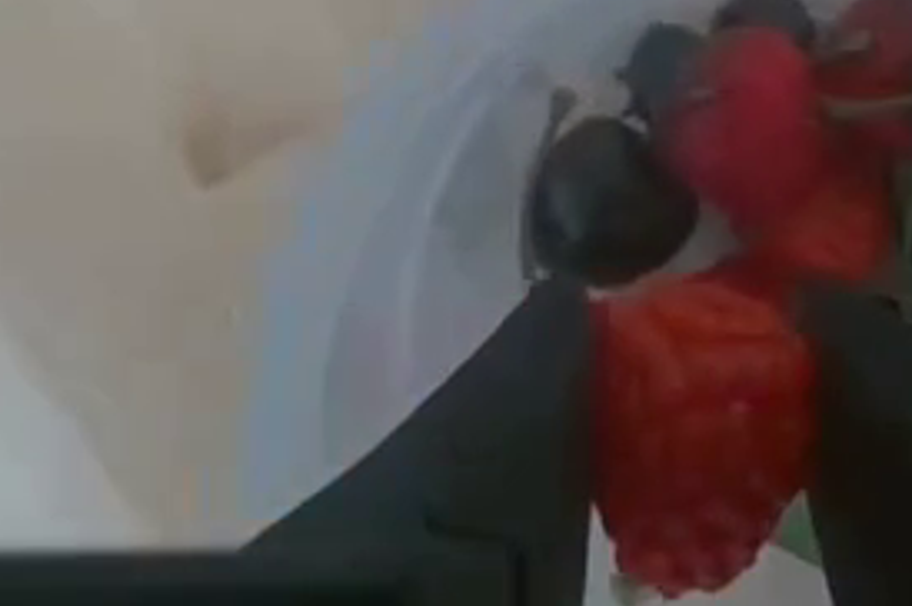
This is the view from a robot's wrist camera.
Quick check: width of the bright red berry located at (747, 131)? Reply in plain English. Probably around 2.2 cm.
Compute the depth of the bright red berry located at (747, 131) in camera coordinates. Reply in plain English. I'd say 14.2 cm.
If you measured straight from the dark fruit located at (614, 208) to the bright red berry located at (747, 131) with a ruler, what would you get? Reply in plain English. The distance is about 2.1 cm.
